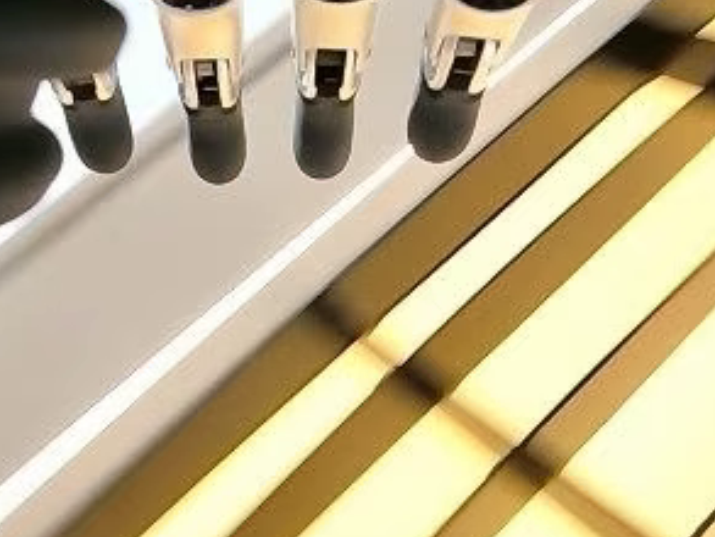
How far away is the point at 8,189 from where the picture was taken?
0.221 feet

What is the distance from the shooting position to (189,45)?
6.14 inches

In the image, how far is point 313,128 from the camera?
0.624 ft

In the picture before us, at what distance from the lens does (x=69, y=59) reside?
0.066 meters

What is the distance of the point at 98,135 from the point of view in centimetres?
21.7

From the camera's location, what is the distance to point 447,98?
16.4cm
